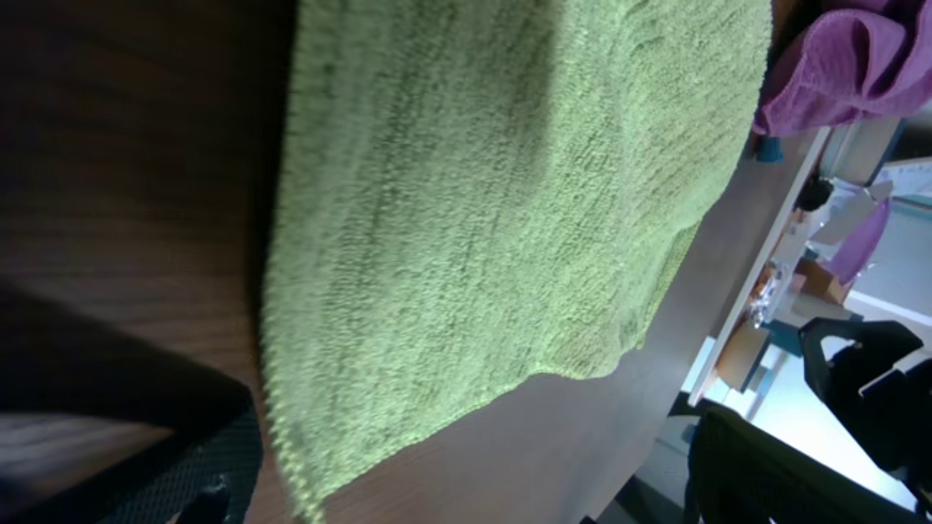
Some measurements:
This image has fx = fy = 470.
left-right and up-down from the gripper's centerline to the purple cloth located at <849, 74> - right by 27.4 centimetres; up by 4.6 centimetres
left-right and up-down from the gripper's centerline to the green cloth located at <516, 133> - right by 1.3 centimetres; up by 4.8 centimetres
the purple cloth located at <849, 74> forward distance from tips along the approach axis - 29.3 centimetres
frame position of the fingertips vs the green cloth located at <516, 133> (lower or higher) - lower
